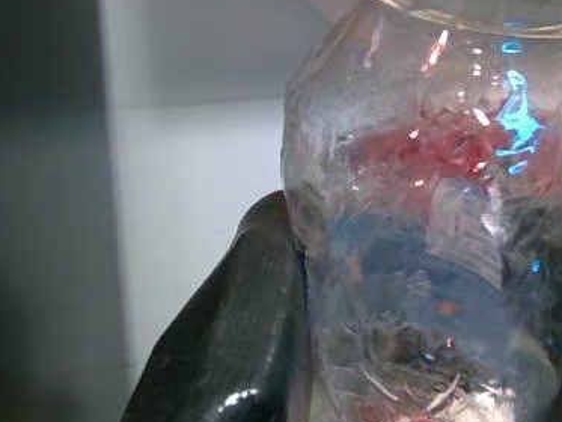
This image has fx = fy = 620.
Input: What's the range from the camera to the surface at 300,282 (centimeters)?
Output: 7.4 centimeters.
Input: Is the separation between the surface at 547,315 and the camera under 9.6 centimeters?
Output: Yes.
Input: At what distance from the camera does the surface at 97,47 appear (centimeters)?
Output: 62.3 centimeters.
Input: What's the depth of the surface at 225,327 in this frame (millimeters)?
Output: 66 millimeters.
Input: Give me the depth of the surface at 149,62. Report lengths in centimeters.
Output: 62.8 centimeters.
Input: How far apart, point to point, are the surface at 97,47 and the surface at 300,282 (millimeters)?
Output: 603 millimeters.
